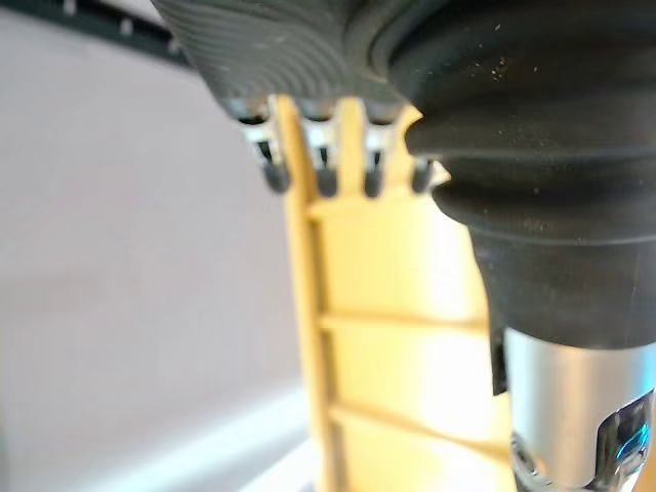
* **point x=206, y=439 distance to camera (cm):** 77.4
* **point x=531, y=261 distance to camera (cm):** 6.8
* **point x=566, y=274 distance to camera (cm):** 6.5
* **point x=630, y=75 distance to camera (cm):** 4.5
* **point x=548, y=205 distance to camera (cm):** 5.8
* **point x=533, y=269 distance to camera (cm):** 6.8
